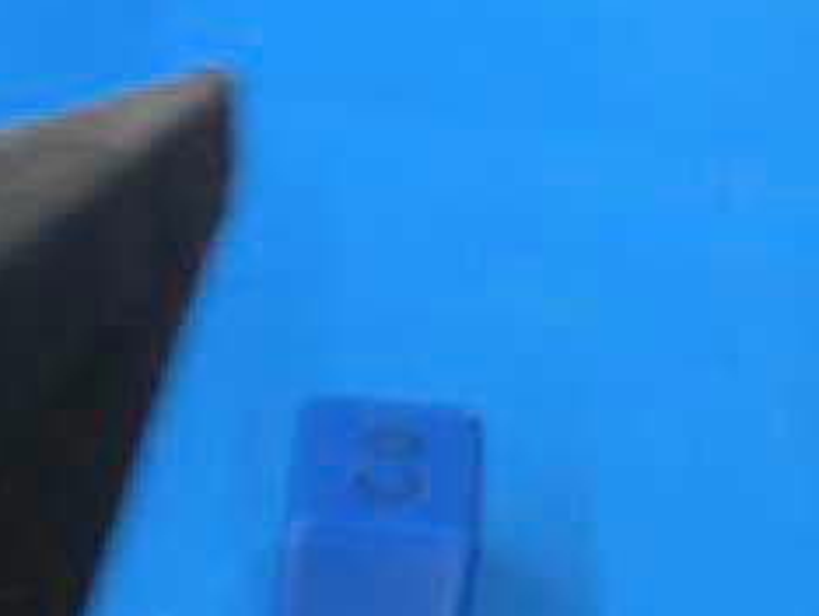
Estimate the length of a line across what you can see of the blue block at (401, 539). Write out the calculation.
True span ≈ 3.6 cm
Opposite edges: (289, 532), (477, 544)
Span in pixels = sqrt((477 - 289)^2 + (544 - 532)^2) = 188 px
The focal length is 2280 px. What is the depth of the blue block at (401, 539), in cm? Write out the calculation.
Depth = focal length * true span / span in pixels = 2280 * 3.6 / 188 = 43.7 cm
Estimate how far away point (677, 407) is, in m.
0.523
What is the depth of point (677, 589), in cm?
48.1
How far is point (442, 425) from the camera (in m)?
0.452
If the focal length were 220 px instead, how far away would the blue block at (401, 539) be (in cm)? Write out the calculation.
Depth = focal length * true span / span in pixels = 220 * 3.6 / 188 = 4.2 cm
